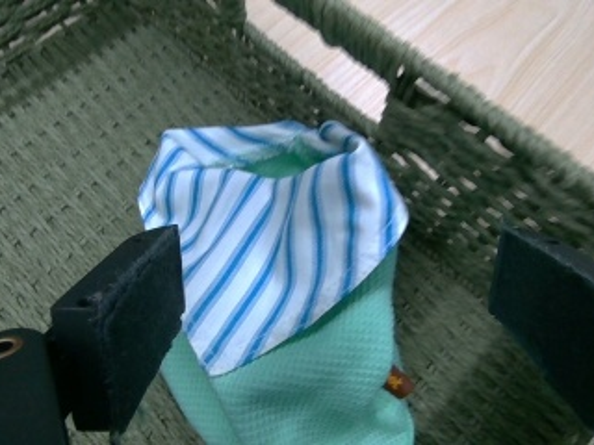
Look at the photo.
### How far is the spot at pixel 440,330 from me, looking through this camera?
8.0 inches.

### How far is the cloth seen at 281,269 from me, looking through this camera?
6.2 inches.

### How far is the spot at pixel 442,89 from me, looking through this camera?
4.7 inches.

